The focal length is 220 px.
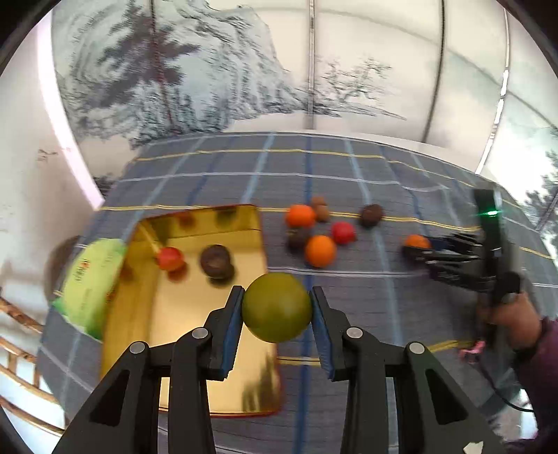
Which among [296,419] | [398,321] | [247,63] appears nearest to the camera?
[296,419]

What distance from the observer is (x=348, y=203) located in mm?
350

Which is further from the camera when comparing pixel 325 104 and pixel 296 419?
pixel 325 104

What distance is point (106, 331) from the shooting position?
0.15m

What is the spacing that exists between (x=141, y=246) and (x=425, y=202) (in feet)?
1.65

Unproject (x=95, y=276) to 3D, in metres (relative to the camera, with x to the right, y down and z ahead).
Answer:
(-0.225, 0.048, 0.190)

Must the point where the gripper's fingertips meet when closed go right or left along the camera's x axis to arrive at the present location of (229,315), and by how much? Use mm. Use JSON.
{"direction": "left", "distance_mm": 20}

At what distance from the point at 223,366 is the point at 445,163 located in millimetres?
751

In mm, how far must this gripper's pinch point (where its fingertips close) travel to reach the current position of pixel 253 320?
36

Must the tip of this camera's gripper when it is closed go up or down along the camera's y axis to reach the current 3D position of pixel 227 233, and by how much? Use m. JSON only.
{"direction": "up", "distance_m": 0.041}

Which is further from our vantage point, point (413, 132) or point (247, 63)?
point (413, 132)

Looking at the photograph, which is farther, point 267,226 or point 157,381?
point 267,226

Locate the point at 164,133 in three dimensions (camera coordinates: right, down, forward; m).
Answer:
(-0.415, -0.379, 0.642)

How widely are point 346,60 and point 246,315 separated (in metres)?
0.78

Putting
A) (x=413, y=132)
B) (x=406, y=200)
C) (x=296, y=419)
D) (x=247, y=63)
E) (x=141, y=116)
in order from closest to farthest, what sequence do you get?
(x=296, y=419) → (x=406, y=200) → (x=247, y=63) → (x=141, y=116) → (x=413, y=132)

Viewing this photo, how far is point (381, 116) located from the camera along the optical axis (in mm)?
641

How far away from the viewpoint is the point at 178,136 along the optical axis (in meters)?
0.61

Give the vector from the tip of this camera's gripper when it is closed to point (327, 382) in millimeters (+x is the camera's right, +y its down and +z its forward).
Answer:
(49, 108, 42)

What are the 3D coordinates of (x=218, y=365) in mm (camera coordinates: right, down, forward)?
(-20, 43, 61)

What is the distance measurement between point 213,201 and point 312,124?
21.23 inches

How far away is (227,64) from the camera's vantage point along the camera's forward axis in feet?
1.65

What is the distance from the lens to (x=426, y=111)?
0.59 meters

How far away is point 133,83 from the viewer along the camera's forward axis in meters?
0.46

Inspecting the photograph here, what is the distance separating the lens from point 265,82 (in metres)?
0.57

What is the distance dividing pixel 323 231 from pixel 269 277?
0.701ft

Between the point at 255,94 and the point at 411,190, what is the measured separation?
1.842 ft

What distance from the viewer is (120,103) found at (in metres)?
0.50
